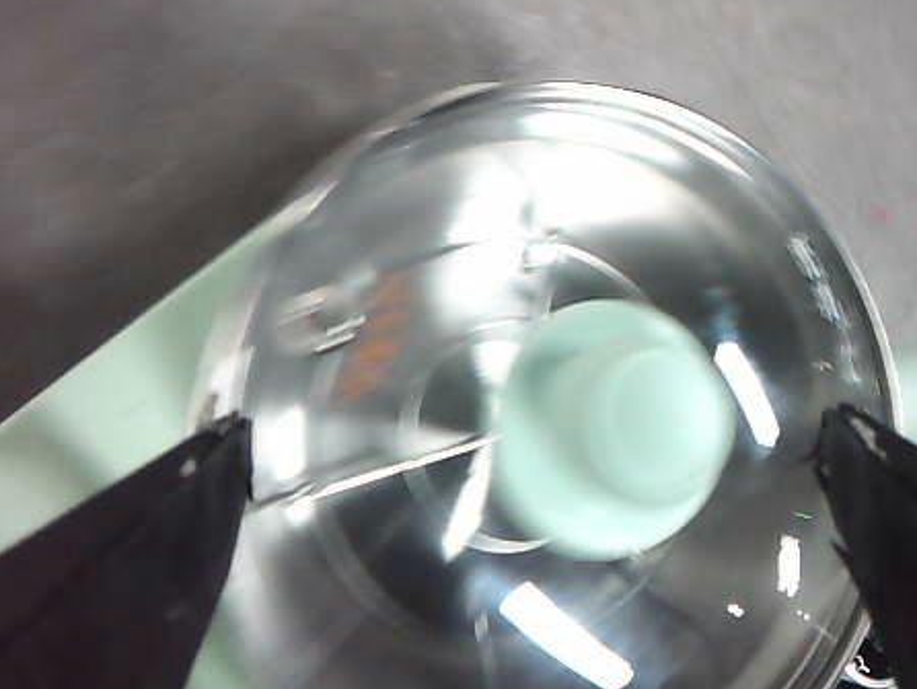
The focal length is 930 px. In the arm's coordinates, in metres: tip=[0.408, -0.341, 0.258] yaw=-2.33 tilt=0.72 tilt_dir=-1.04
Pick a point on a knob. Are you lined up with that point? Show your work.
Knob: pixel (611, 426)
Going straight down, the gripper lands at: (398, 501)
Offset right in the picture: about 0.021 m
Offset up in the picture: about 0.006 m
Picture right, in the arm's axes = (cos(yaw), sin(yaw)) = (cos(-2.33), sin(-2.33)) = (-0.688, -0.725)
Picture up, in the arm's axes = (-sin(yaw), cos(yaw)) = (0.725, -0.688)
Move = offset right * picture right + offset up * picture up = 0.021 * (-0.688, -0.725) + 0.006 * (0.725, -0.688) = (-0.010, -0.019) m
New position = tip + move = (0.408, -0.341) + (-0.010, -0.019) = (0.398, -0.360) m
Length of the move = sqrt((-0.010)^2 + (-0.019)^2) = 0.021 m
Lined up (within 0.02 m)? 0.021 >= 0.02, so no
